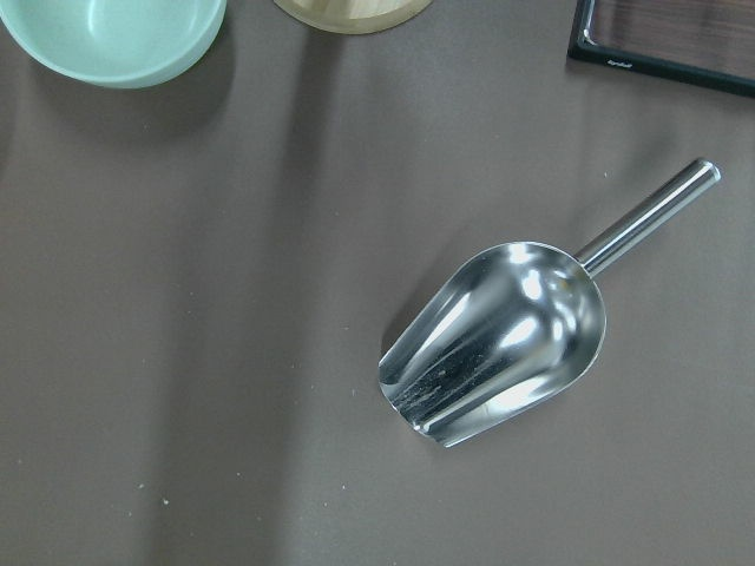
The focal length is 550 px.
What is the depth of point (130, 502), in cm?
35.9
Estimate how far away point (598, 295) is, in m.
0.318
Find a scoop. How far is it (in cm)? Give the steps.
Position in the image: (496, 342)
Edge pixels: (529, 242), (593, 361)
Size in pixels = √((593 − 529)² + (361 − 242)²) = 135 px
True size ≈ 8.1 cm
Distance from the camera = focal length × true size ÷ size in pixels = 550 × 8.1 ÷ 135 = 33.0 cm
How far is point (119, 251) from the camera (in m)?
0.361
